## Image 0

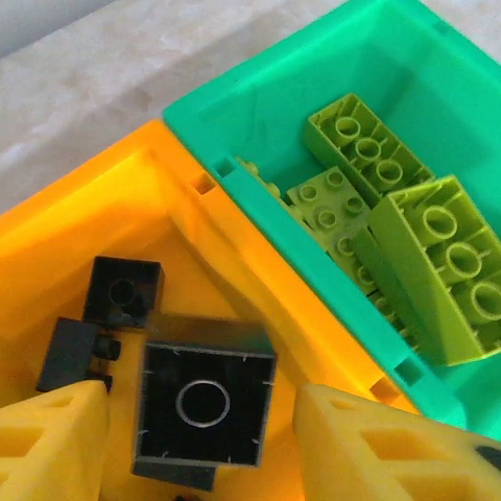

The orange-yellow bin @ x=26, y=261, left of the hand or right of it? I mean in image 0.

left

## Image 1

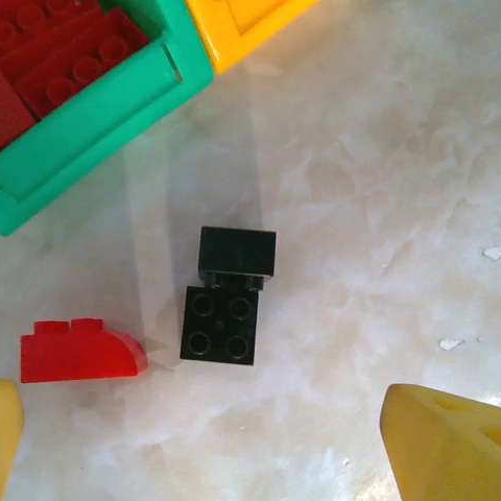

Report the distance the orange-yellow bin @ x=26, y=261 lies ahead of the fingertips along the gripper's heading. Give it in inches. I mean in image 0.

around 2.9 inches

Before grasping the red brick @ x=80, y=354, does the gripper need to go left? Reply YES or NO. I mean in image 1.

YES

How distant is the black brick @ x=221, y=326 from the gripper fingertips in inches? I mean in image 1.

around 3.3 inches

